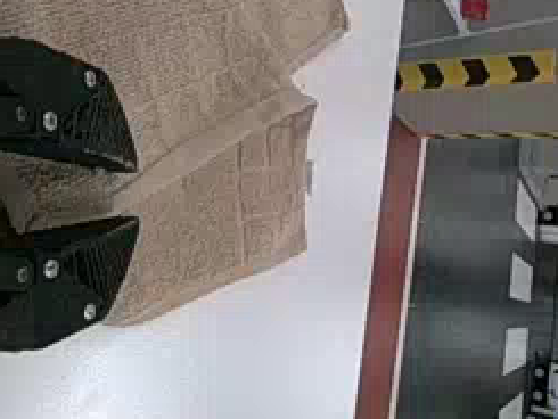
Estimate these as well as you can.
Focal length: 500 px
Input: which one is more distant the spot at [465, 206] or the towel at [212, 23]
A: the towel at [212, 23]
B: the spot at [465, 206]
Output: B
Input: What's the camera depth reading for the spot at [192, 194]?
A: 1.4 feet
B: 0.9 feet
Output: B
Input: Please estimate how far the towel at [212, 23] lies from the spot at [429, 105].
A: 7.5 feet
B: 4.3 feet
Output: A
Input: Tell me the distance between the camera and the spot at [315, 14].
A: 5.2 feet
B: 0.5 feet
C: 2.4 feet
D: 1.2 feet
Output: D
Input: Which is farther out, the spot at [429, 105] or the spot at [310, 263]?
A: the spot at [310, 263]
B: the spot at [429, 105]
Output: B
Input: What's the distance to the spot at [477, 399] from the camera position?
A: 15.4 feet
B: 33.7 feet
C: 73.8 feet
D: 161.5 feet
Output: A
